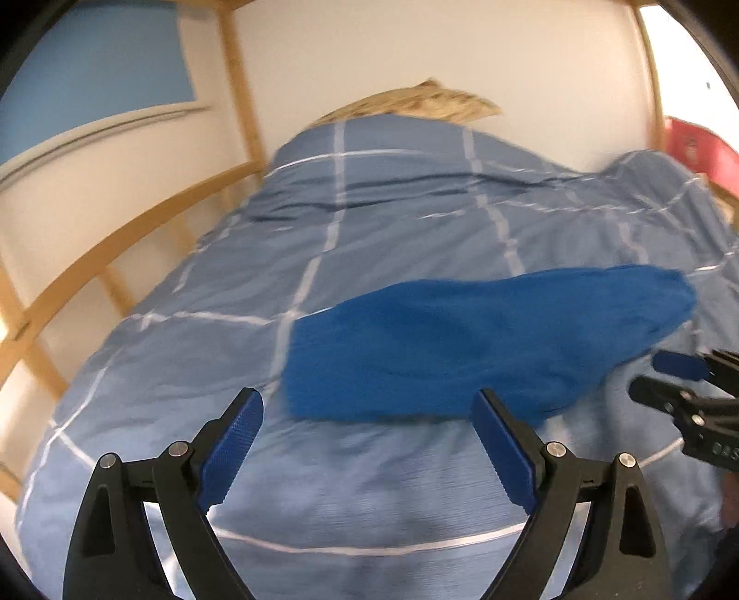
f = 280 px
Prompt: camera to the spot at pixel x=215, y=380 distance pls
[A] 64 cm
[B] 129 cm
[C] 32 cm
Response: C

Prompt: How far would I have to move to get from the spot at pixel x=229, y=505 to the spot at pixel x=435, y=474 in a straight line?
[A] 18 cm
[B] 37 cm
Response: A

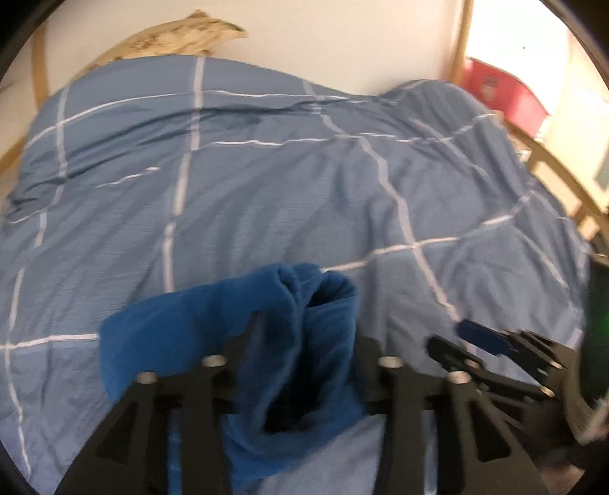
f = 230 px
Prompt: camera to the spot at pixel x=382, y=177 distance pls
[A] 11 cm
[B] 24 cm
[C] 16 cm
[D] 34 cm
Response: D

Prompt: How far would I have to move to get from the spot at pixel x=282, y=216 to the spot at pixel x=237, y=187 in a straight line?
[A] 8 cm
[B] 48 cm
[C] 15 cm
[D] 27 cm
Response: A

